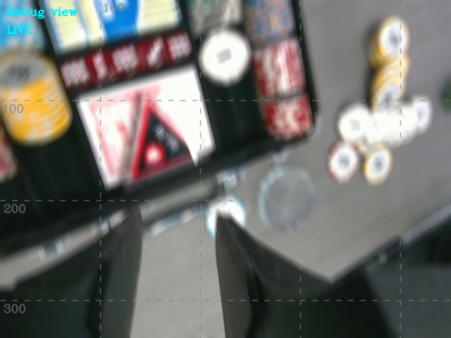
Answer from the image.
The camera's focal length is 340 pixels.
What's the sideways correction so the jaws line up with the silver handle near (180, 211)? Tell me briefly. 0.1 centimetres right to line up with the silver handle near (180, 211).
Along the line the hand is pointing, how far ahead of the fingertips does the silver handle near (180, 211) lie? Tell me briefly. 8.4 centimetres ahead.
